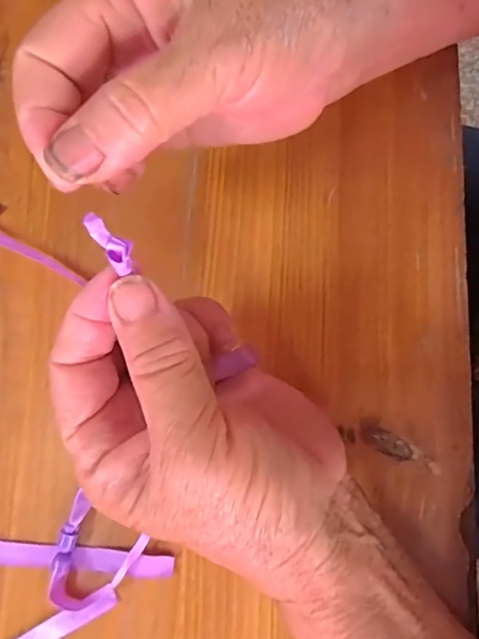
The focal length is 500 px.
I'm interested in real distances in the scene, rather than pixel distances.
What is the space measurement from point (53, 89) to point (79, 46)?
16 millimetres

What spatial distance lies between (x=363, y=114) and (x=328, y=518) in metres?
0.202

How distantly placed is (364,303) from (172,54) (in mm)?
165

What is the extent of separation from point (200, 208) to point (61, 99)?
12.1 cm

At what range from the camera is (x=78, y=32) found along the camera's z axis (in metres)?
0.145

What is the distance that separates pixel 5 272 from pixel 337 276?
176 millimetres

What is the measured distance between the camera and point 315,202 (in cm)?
26.1

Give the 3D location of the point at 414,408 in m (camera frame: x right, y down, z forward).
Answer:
(0.089, 0.043, 0.257)

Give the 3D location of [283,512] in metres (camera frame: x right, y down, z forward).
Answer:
(0.014, 0.057, 0.165)

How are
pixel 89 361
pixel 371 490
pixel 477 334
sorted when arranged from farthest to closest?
pixel 477 334, pixel 371 490, pixel 89 361

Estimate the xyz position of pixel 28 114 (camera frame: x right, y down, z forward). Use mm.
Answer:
(-63, -62, 145)

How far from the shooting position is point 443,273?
0.257 meters

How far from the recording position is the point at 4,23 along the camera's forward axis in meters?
0.276

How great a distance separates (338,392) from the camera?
0.257 m

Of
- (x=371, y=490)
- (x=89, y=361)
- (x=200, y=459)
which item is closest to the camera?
(x=200, y=459)

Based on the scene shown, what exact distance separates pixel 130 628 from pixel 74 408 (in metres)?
0.138

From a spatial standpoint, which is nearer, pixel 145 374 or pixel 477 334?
pixel 145 374

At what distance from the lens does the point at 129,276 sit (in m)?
0.161

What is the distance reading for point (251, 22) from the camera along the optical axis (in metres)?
0.139

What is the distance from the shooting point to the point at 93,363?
178 millimetres

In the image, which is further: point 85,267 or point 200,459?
point 85,267

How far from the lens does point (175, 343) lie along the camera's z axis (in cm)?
16.0

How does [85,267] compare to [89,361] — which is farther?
[85,267]
